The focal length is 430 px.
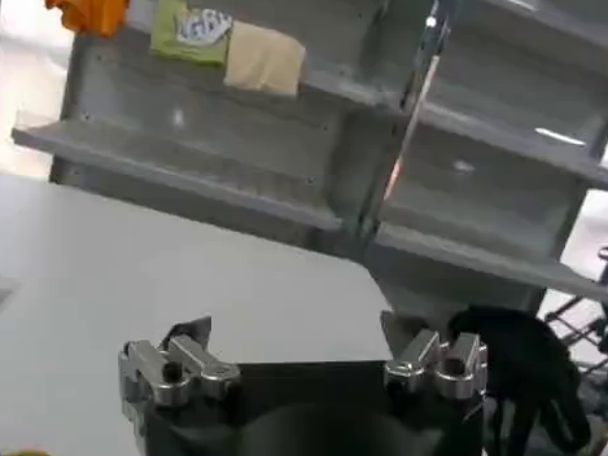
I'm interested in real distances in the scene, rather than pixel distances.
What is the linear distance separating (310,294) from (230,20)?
0.825m

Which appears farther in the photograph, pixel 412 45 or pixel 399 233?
pixel 399 233

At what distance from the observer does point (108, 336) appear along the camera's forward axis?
0.326 m

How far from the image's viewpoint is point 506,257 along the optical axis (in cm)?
149.8

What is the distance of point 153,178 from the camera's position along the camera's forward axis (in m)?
1.128

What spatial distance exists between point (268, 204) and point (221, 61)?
38.3cm

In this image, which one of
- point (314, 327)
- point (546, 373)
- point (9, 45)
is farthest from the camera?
point (9, 45)

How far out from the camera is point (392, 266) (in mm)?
1685

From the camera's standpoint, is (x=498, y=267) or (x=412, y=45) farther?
(x=498, y=267)

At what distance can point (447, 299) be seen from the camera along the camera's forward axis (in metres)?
1.752

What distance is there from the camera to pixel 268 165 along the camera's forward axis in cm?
153.1

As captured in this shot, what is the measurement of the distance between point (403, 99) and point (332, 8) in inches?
23.41

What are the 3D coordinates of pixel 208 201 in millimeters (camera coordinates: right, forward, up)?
(-333, 1478, 91)

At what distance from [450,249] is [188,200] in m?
0.881

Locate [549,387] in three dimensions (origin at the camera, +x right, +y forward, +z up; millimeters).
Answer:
(708, 1250, -463)

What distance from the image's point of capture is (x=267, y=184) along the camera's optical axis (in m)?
1.349

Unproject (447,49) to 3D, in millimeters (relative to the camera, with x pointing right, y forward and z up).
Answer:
(499, 1514, 619)

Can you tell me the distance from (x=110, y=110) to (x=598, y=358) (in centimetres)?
216.4

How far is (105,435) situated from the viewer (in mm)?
241

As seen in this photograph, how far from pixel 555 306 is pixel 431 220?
72.2 cm

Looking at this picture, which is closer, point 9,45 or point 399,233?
point 399,233

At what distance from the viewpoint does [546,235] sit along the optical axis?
172.5cm

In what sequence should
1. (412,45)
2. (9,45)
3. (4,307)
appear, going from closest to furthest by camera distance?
(4,307), (412,45), (9,45)
